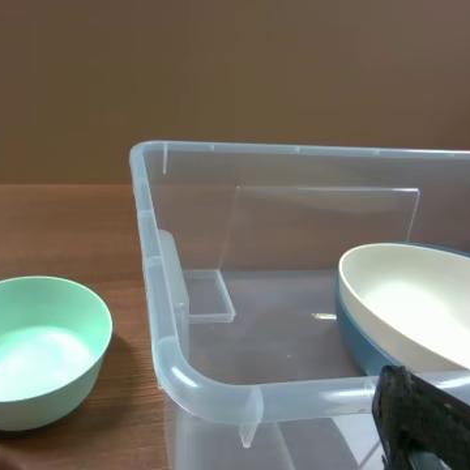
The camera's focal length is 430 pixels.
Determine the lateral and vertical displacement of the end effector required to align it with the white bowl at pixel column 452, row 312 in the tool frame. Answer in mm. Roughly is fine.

240 millimeters to the right, then 145 millimeters down

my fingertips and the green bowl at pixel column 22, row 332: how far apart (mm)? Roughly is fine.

275 millimeters

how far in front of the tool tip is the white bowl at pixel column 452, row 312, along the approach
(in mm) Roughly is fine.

225 millimeters

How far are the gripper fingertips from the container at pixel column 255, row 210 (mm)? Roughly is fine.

321 millimeters

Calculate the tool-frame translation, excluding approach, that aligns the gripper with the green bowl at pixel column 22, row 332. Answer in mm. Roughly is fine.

121 millimeters to the left, then 146 millimeters down

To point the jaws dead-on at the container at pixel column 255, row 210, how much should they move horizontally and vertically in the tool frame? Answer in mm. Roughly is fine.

77 millimeters to the right, then 83 millimeters down

